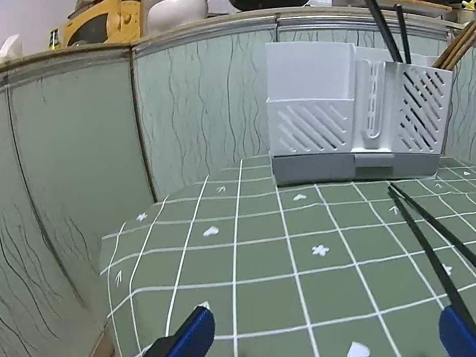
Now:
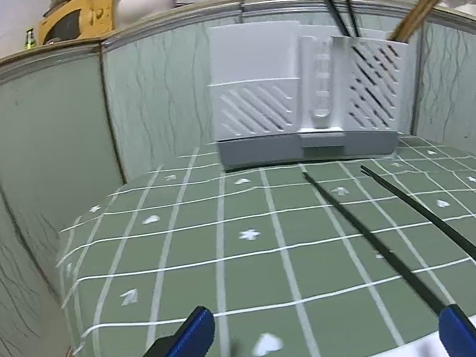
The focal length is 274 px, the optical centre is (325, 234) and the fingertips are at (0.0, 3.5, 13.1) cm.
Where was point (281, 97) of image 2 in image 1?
[336, 117]
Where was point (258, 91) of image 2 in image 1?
[314, 110]
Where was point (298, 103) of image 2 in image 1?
[352, 123]
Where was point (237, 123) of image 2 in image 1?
[293, 140]
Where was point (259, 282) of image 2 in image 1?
[333, 296]
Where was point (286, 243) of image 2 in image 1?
[356, 259]
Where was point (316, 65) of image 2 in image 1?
[369, 88]
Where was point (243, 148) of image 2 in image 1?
[299, 164]
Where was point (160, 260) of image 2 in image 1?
[227, 273]
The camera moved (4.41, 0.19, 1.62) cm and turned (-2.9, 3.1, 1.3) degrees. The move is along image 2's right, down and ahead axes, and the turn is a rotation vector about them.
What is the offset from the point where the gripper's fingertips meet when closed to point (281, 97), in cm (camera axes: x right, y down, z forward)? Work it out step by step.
Same point in image 1: (336, 117)
Lens distortion: too large to triangulate
Estimated depth ≈ 28.4 cm
Right of the camera ≈ -5.1 cm
Down from the camera ≈ -15.7 cm
From the fingertips = (right, down, depth) - fingertips = (-5.1, -15.7, 28.4) - (0.0, 3.5, 13.1) = (-5.1, -19.2, 15.3) cm
Is that point where the fingertips would close? no
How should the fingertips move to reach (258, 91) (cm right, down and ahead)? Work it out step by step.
Same point in image 1: (314, 110)
Lens distortion: too large to triangulate
Estimated depth ≈ 27.4 cm
Right of the camera ≈ -7.6 cm
Down from the camera ≈ -16.3 cm
From the fingertips = (right, down, depth) - fingertips = (-7.6, -16.3, 27.4) - (0.0, 3.5, 13.1) = (-7.6, -19.8, 14.3) cm
Is that point where the fingertips would close? no
